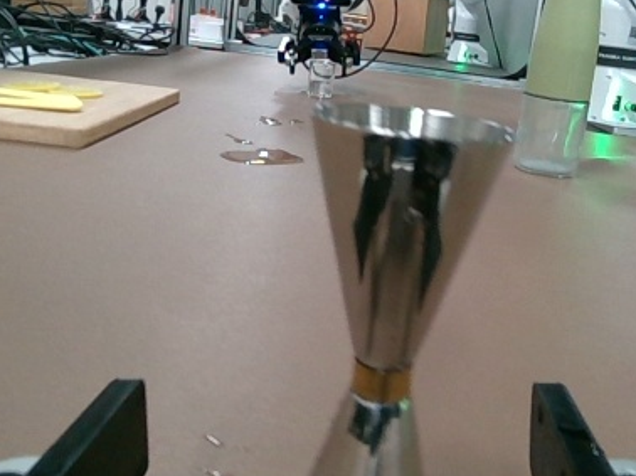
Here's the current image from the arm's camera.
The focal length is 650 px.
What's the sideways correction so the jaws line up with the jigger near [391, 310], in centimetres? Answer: The lateral shift required before the jaws line up with the jigger near [391, 310] is 1.2 cm to the right.
